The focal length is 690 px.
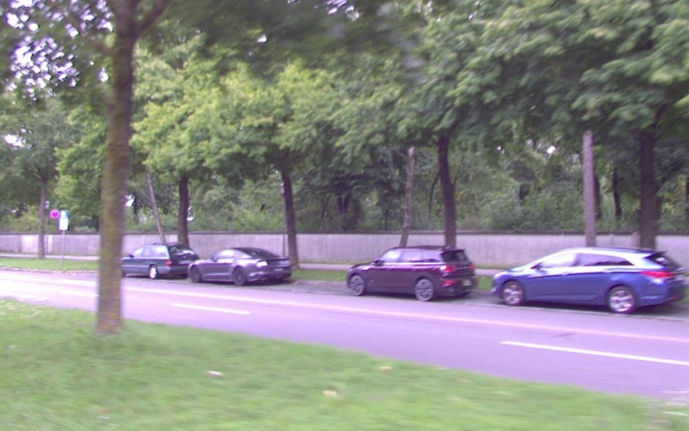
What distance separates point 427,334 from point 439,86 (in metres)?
9.10

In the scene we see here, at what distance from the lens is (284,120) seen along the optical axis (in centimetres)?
2618

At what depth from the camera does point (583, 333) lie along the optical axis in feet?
38.3

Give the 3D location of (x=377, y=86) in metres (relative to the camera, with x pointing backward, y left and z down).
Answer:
(-21.71, -1.06, -3.95)

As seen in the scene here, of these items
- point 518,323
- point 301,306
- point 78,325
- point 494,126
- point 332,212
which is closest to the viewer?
point 78,325

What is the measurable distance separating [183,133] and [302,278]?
7556mm

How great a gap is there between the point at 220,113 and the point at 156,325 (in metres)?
15.0

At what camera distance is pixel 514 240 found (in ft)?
111

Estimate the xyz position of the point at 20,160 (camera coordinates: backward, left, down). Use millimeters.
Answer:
(-42331, 19489, -3208)

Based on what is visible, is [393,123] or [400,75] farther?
[393,123]

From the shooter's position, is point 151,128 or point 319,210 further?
point 319,210

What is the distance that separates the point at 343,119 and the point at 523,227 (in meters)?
16.3

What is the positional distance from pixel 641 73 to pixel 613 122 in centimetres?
366

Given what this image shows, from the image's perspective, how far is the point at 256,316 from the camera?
14659 millimetres

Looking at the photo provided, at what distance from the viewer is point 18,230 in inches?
3080

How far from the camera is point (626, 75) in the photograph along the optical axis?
1522cm

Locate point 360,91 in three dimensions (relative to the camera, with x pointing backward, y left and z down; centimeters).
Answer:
(-2343, -59, -411)

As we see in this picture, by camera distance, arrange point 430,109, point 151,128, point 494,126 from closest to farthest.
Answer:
point 494,126, point 430,109, point 151,128

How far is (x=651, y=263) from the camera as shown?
48.9 feet

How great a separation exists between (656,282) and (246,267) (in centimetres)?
1421

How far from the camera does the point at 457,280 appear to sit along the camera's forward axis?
1847 cm

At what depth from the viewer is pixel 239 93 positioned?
78.1 ft

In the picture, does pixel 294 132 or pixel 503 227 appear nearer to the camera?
pixel 294 132
